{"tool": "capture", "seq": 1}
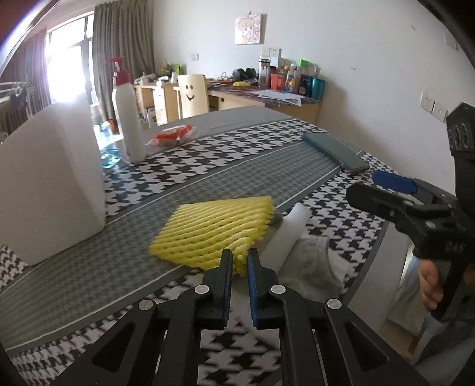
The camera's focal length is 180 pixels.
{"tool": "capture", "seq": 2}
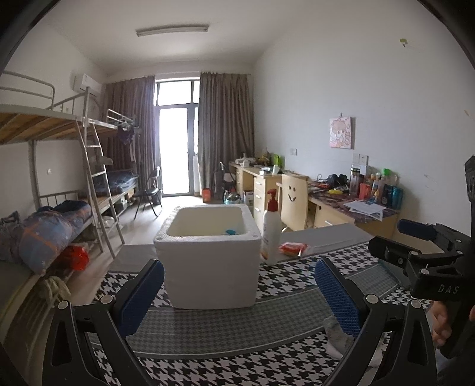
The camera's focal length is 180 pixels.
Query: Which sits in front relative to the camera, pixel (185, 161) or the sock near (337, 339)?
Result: The sock near (337, 339) is nearer the lens.
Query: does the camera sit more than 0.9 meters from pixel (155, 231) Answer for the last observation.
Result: yes
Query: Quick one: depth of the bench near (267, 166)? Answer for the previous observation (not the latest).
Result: The depth is 0.286 meters.
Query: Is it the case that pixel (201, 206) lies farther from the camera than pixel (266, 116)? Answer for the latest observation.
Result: no
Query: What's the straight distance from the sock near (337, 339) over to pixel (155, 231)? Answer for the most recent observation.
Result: Around 2.420 meters, point to point.
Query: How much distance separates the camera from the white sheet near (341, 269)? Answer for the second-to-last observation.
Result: Roughly 0.149 meters from the viewpoint.
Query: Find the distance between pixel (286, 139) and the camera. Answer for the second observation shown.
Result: It's about 2.418 meters away.
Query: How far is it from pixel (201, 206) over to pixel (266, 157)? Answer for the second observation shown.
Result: 2.736 meters or so.
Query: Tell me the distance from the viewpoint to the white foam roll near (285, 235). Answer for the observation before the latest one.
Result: 0.171 meters from the camera.
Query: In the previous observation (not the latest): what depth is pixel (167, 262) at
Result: Roughly 0.162 meters.
